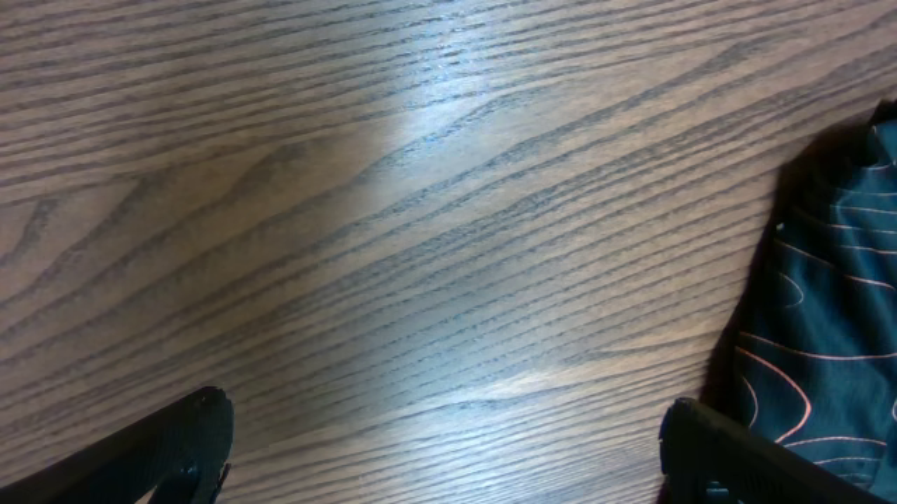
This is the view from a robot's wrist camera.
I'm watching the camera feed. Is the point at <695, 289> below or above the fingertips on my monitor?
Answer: Above
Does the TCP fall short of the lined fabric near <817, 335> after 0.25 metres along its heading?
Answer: No
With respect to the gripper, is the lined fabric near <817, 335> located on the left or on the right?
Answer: Right
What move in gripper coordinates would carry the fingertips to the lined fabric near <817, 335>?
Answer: Right 0.174 metres, down 0.056 metres and forward 0.103 metres
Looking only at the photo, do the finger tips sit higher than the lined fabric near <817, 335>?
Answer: No
